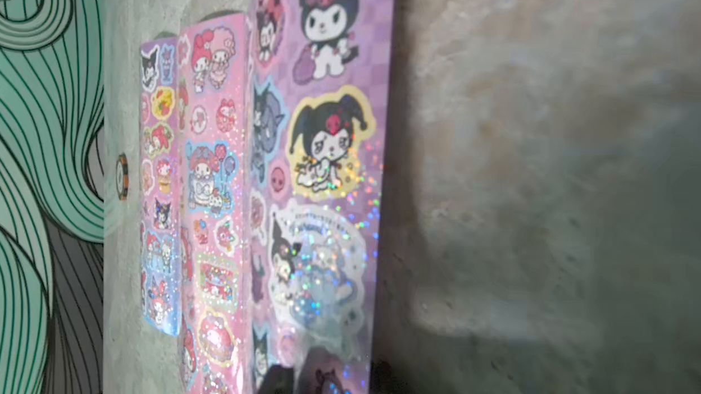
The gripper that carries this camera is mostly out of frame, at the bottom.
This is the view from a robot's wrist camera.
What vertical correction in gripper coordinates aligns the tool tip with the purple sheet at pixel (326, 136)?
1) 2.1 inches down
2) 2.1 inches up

2)

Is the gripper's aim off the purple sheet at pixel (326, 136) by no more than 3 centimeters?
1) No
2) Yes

1)

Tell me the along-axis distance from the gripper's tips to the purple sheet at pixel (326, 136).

0.7 inches

